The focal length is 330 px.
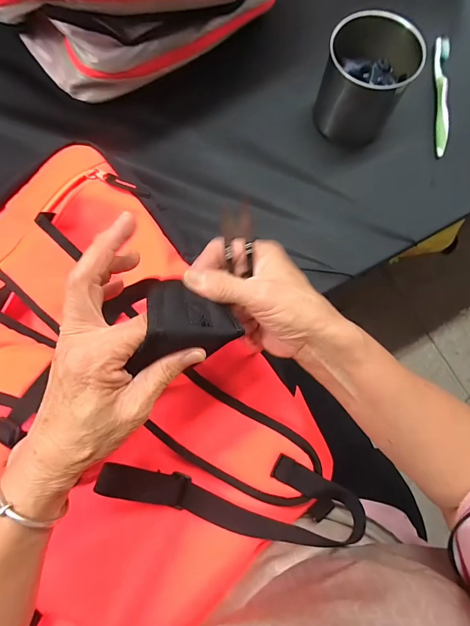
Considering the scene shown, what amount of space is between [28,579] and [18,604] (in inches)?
0.52

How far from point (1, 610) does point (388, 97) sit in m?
0.566

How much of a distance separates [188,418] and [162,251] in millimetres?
174

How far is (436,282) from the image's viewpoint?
1177 millimetres

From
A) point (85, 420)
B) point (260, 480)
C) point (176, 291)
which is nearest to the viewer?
point (85, 420)

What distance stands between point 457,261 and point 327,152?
977 millimetres

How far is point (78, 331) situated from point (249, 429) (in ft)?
0.658

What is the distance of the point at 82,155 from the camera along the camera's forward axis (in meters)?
0.341

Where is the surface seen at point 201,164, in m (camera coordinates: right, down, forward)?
(-0.047, -0.206, 0.455)

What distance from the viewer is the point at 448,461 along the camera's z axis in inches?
10.49

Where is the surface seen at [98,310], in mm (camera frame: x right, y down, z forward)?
(-85, -2, 204)

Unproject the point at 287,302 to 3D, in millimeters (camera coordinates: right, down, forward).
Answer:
(37, -8, 231)

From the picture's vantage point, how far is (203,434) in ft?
1.076

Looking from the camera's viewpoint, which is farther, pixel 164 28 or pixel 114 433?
pixel 164 28

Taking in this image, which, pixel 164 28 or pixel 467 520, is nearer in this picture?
pixel 467 520

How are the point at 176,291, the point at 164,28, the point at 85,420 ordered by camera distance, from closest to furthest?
1. the point at 85,420
2. the point at 176,291
3. the point at 164,28

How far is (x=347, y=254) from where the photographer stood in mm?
414

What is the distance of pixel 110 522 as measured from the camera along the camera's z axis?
33.6 cm

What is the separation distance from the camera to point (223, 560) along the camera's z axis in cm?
31.3

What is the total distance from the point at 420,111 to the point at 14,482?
1.955ft

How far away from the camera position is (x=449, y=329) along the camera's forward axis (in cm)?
117.6

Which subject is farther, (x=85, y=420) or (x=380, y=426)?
(x=380, y=426)

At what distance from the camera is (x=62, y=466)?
0.197 metres
